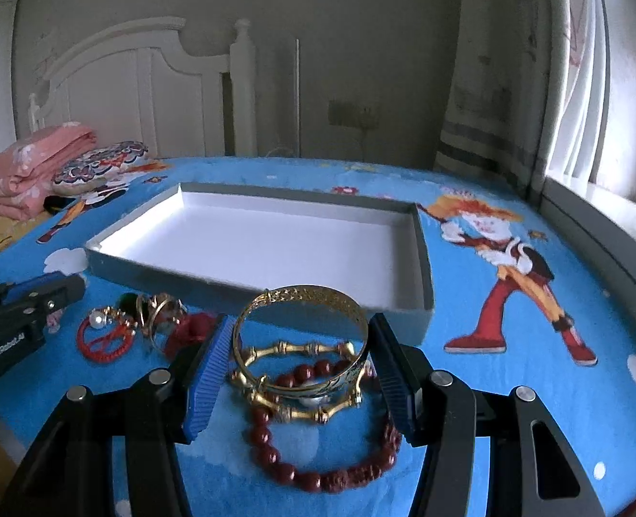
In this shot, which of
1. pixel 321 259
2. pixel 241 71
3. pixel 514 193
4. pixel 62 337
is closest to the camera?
pixel 62 337

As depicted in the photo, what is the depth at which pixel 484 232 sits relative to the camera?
331mm

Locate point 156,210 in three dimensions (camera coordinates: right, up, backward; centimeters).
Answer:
(-19.2, 5.6, -31.3)

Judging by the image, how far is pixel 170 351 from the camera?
0.518ft

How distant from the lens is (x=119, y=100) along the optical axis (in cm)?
93.9

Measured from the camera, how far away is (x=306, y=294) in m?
0.144

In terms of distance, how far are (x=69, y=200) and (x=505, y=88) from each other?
1239 mm

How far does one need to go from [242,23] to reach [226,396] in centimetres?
108.6

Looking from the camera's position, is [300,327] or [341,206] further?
[341,206]

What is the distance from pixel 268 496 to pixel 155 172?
1.806 ft

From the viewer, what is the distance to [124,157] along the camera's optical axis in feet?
2.435

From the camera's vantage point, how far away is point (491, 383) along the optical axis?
0.155 m

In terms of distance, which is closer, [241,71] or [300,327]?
[300,327]

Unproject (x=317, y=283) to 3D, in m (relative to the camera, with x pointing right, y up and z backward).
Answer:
(0.000, -0.020, -0.237)

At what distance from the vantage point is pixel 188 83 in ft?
2.930

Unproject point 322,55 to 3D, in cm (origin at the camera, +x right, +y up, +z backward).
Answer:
(2.4, 67.4, -82.3)

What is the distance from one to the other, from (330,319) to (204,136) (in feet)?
3.461

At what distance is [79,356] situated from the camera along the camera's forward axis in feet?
0.497

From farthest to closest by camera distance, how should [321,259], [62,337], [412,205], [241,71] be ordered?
1. [241,71]
2. [412,205]
3. [321,259]
4. [62,337]

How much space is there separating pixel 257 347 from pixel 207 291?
5.2 cm

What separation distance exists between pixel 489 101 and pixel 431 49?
368 millimetres

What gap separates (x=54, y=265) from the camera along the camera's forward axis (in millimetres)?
238
